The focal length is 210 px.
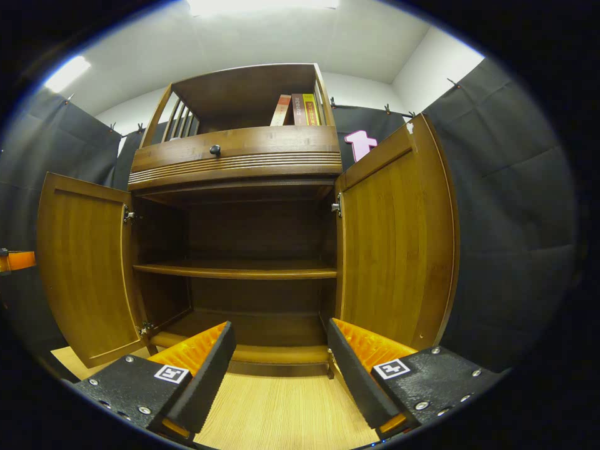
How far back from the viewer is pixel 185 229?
745mm

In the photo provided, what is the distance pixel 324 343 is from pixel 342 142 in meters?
1.088

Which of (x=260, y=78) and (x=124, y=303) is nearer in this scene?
(x=124, y=303)

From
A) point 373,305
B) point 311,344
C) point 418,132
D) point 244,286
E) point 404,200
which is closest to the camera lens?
point 418,132

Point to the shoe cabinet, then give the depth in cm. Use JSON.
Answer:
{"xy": [247, 156], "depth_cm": 42.7}

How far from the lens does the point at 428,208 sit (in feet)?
0.558

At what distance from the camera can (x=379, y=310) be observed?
257 mm

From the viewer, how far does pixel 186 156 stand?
421mm

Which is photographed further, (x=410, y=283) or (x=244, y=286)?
(x=244, y=286)

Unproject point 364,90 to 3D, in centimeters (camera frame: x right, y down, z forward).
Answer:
(71.0, -152.6, 151.1)

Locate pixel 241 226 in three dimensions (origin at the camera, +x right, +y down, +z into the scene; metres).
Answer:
(-0.236, 0.007, 0.786)

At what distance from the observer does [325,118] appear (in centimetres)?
50.2

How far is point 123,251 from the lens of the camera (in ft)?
1.237

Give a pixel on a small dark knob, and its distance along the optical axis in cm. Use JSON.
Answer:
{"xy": [215, 149], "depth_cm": 40.4}

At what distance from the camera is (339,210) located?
0.427 metres

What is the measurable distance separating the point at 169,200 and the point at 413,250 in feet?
2.181

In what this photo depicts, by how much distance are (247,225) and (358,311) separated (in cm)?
58.8

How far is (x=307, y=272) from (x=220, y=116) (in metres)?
0.978

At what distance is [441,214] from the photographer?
151mm
